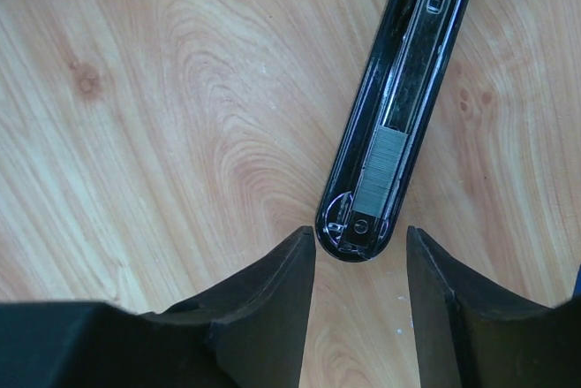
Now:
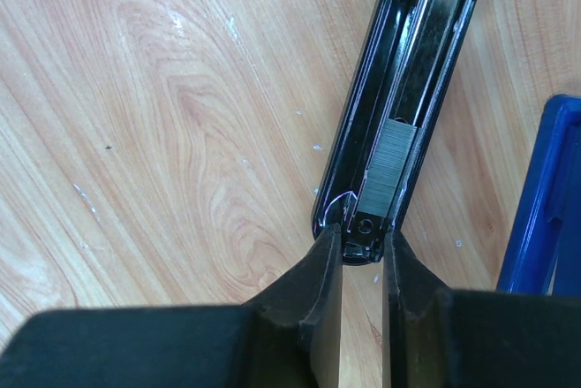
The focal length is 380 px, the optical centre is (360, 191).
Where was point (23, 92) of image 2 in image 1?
[188, 259]
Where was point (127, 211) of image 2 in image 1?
hidden
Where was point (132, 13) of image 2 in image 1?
[273, 206]
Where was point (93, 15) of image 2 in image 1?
[246, 207]
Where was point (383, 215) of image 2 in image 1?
moved
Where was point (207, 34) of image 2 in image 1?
hidden
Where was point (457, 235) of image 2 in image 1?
hidden
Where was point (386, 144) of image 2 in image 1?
moved
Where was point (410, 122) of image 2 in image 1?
moved
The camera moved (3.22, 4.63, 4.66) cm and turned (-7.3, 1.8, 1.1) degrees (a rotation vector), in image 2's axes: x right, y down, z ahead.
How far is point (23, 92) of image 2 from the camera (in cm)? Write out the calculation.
Match in image 1: (188, 259)
Lens distortion: small
Without the rotation = (188, 259) rotated by (7.3, -1.8, -1.1) degrees = (177, 214)
Shift in x = 177 - 23 = 154 px
Pixels from centre = 177 - 360 = -183 px
Depth = (focal length * move right - pixels from centre * move ahead) / shift = (380 * 3.22 - (-183) * 4.66) / 154 = (1223.6 - (-852.78)) / 154 = 2076.38 / 154 = 13.5 cm
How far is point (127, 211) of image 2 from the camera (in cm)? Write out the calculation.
Match in image 1: hidden, so can't triangulate
Depth by eye ≈ 14.9 cm
